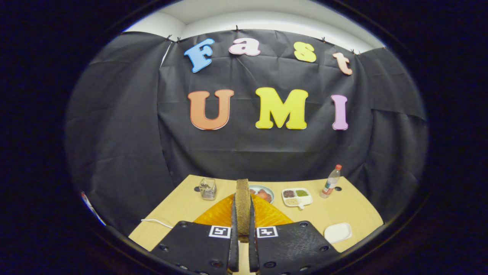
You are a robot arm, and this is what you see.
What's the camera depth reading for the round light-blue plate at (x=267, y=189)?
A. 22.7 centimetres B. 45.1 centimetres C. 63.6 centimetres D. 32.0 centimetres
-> C
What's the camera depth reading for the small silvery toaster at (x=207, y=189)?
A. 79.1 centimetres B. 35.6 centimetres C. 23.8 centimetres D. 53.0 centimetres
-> D
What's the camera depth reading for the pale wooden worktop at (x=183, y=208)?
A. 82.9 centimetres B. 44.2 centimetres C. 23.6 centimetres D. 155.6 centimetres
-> B
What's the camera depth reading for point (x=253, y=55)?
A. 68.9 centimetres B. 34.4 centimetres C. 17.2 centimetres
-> A
